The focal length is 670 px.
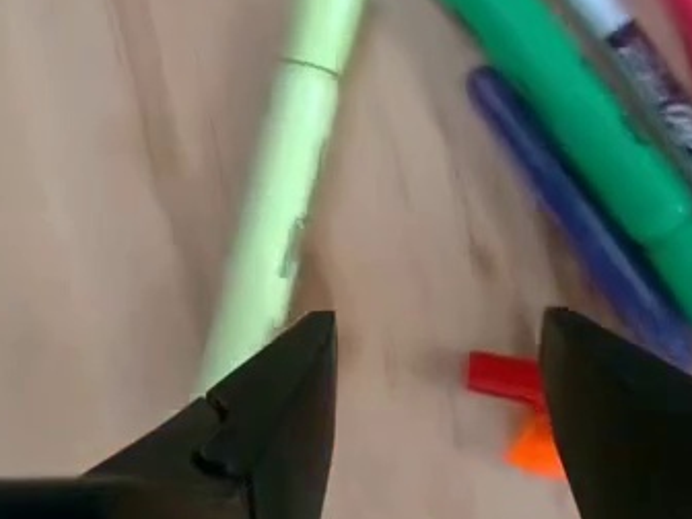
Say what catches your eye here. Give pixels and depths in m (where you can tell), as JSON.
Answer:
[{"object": "pale yellow-green highlighter", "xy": [279, 159], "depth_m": 0.160}, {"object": "red-orange marker", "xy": [538, 452]}]

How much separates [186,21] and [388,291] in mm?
91

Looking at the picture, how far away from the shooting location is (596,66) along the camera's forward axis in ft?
0.50

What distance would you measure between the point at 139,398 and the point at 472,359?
9.3 centimetres

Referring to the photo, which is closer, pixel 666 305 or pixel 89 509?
pixel 89 509

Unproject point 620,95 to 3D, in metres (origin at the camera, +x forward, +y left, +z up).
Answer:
(0.151, -0.065, 0.038)

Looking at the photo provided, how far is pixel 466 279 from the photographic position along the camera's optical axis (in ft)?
0.55

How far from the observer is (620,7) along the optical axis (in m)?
0.14

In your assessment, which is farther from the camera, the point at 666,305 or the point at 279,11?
the point at 279,11

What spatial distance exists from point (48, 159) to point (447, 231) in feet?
0.38

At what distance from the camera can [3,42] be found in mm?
193

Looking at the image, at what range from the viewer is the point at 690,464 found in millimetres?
62

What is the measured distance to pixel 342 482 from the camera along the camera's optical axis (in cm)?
17.9

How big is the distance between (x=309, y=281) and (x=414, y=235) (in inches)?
1.19

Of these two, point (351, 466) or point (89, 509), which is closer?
point (89, 509)

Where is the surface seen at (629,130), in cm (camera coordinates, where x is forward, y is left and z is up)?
(14.2, -6.2, 2.8)

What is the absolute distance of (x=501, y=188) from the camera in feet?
0.54

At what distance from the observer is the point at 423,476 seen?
0.571ft
